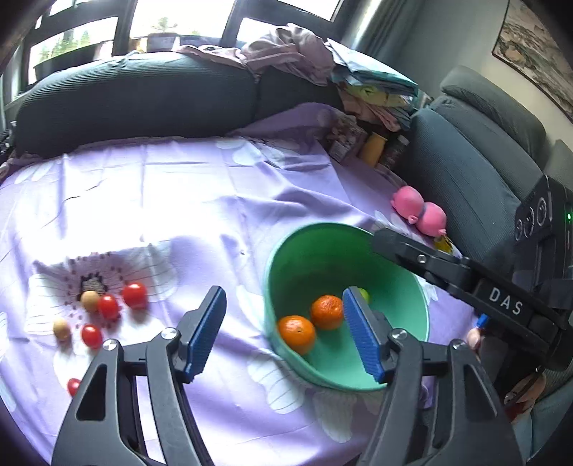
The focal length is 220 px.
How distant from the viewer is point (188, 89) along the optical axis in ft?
1.318

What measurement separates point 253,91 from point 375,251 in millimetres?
545

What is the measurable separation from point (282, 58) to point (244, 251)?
1.628 ft

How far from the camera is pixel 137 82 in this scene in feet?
1.072

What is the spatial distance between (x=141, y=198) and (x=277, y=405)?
1.063ft

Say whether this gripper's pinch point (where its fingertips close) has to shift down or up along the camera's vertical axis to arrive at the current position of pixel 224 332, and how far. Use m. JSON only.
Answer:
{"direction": "down", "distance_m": 0.060}

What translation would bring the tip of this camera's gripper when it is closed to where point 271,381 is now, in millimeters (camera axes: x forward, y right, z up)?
(38, -14, -99)

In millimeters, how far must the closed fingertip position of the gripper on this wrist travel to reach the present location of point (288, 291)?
142

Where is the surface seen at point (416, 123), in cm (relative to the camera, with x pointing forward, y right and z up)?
(65.5, 49.3, 42.5)

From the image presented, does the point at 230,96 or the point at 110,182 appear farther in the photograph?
the point at 230,96

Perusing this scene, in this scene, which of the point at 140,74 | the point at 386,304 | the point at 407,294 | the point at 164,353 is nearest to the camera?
the point at 164,353

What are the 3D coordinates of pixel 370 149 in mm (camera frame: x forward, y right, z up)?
(656, 278, 282)

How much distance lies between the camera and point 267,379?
0.558ft

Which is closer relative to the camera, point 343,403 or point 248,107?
point 343,403

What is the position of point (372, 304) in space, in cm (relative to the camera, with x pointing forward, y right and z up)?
(28.5, 12.1, -9.9)

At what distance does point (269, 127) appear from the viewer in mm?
530

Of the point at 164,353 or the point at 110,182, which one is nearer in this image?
the point at 164,353

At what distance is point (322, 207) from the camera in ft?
1.285

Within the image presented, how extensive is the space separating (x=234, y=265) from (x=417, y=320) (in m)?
0.241

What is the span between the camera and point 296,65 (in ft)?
1.574

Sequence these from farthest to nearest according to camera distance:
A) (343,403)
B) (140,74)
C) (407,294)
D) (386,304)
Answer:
(140,74) > (386,304) > (407,294) > (343,403)

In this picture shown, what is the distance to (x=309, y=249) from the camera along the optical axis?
0.284 meters

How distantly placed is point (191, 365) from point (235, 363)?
0.140 m

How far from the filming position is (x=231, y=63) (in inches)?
17.01

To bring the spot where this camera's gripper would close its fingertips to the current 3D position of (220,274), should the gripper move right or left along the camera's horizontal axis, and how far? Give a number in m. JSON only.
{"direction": "left", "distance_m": 0.073}

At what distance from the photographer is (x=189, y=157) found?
0.396 metres

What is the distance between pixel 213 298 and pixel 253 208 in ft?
0.814
